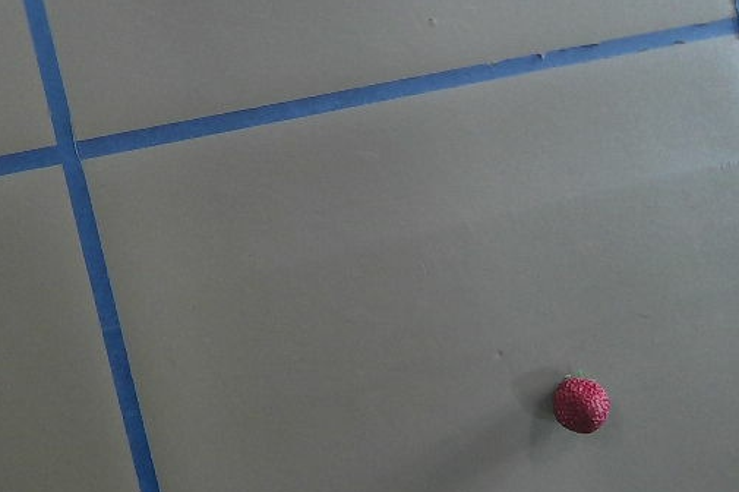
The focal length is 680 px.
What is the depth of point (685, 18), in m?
0.402
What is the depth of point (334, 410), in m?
0.375
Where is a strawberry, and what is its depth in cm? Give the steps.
Pixel: (580, 400)
Endpoints: (581, 377), (581, 432)
Size in pixels = 432 - 377 = 55 px
Real size ~ 3.1 cm
Depth = focal length * real size / size in pixels = 680 * 3.1 / 55 = 38.3 cm
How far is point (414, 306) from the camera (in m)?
0.380
